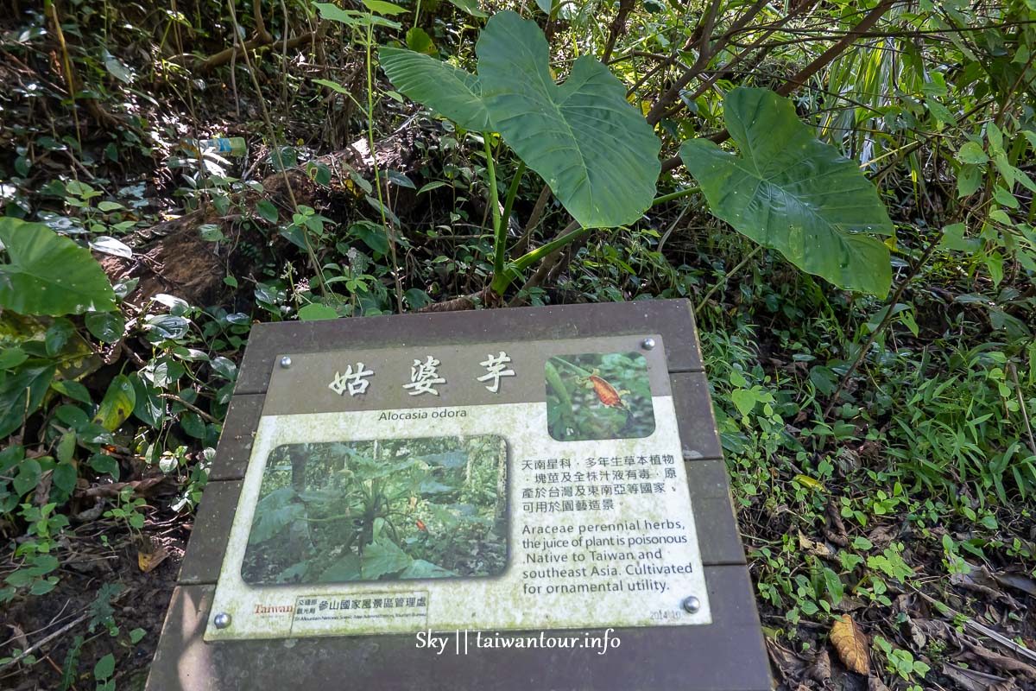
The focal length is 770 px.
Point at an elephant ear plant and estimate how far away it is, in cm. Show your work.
Pixel: (540, 129)
Endpoints: (382, 48), (642, 211)
Size in pixels = √((642 − 382)² + (211 − 48)²) = 307 px
True size ≈ 48.4 cm
Depth = focal length × true size ÷ size in pixels = 770 × 48.4 ÷ 307 = 121.4 cm
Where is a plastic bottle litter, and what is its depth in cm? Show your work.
Pixel: (217, 146)
Endpoints: (183, 145), (247, 147)
Size in pixels = √((247 − 183)² + (147 − 145)²) = 64 px
True size ≈ 16.3 cm
Depth = focal length × true size ÷ size in pixels = 770 × 16.3 ÷ 64 = 196.1 cm
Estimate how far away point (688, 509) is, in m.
1.045
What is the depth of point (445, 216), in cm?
227.2
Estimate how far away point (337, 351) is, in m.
1.229
